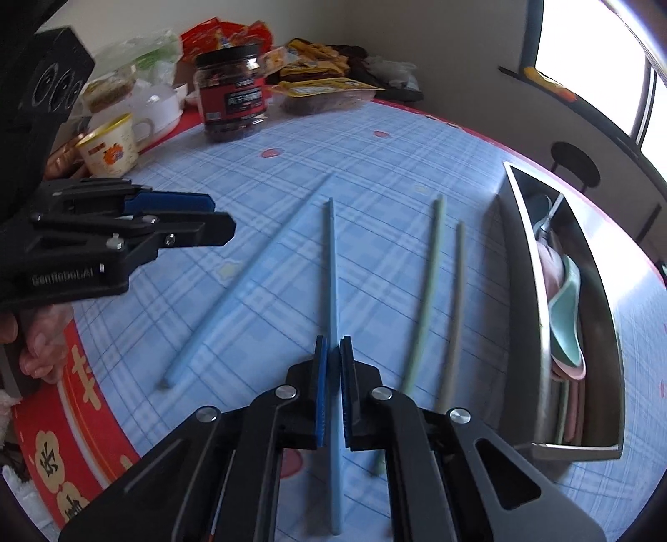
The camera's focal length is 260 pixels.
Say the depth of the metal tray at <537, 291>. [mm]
approximately 110 mm
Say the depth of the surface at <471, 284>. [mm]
approximately 162 mm
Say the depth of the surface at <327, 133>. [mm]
approximately 311 mm
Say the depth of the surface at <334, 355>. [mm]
approximately 124 mm
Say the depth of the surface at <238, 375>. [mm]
approximately 121 mm
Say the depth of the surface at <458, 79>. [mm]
approximately 767 mm
